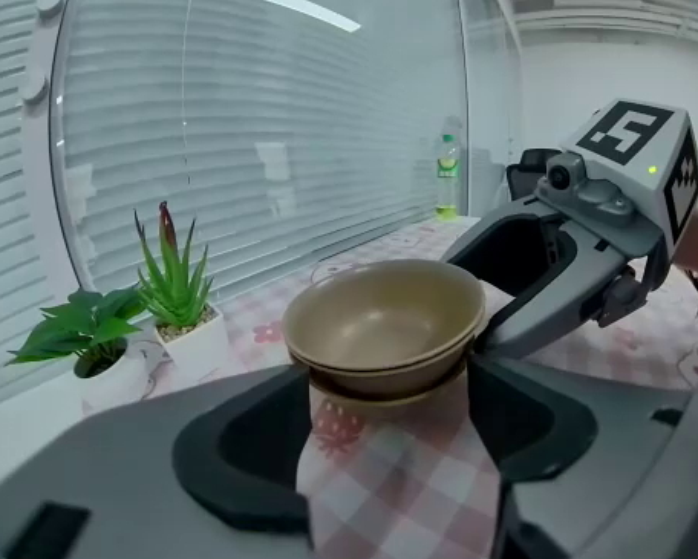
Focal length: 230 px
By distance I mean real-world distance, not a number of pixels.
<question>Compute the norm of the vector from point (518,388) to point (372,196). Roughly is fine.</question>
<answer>47 cm</answer>
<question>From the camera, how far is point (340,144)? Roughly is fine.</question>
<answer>About 39 cm.</answer>
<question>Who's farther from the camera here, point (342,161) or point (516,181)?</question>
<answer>The farther one is point (516,181).</answer>
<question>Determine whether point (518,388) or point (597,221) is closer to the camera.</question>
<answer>Point (518,388), I think.</answer>
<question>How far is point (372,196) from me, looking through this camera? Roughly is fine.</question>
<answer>It's roughly 49 cm from the lens.</answer>
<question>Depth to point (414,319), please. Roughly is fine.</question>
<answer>16 cm from the camera.</answer>
